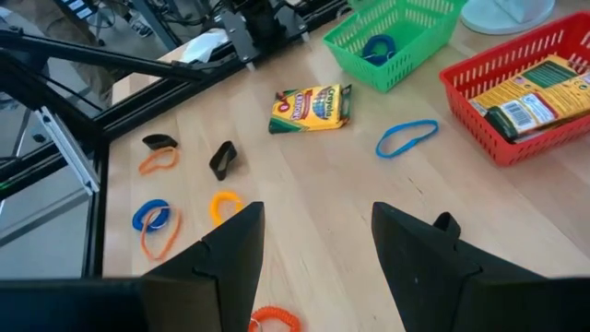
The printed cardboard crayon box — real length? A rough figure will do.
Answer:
11 centimetres
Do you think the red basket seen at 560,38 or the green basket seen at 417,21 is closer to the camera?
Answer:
The red basket
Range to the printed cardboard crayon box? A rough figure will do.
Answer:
41 centimetres
